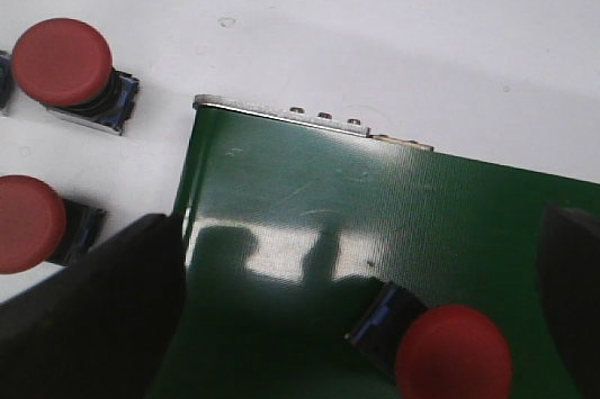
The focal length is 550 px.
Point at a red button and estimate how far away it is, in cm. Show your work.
Position in the image: (34, 221)
Opposite edges: (33, 178), (33, 265)
Apparent span = 265 − 178 = 87 px
Real span ≈ 3.4 cm
Distance = focal length × real span ÷ apparent span = 550 × 3.4 ÷ 87 = 21.5 cm
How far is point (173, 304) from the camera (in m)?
0.101
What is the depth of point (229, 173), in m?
0.240
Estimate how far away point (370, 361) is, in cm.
23.6
